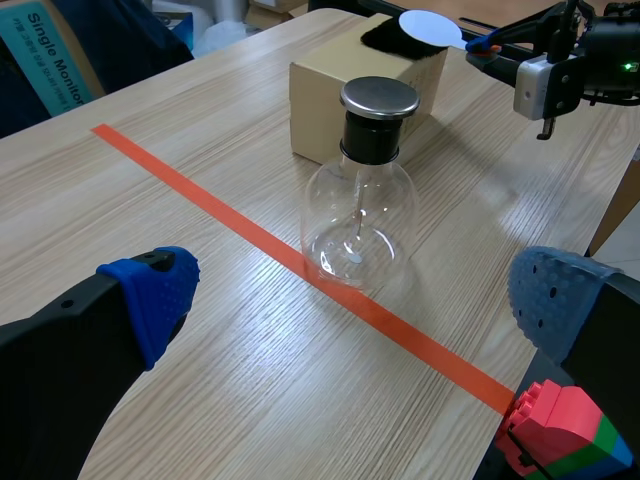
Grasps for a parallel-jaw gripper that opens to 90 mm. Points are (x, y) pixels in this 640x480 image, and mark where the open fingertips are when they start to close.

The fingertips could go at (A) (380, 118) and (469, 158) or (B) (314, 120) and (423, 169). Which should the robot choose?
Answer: B

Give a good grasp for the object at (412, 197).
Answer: [[329, 120], [414, 161]]

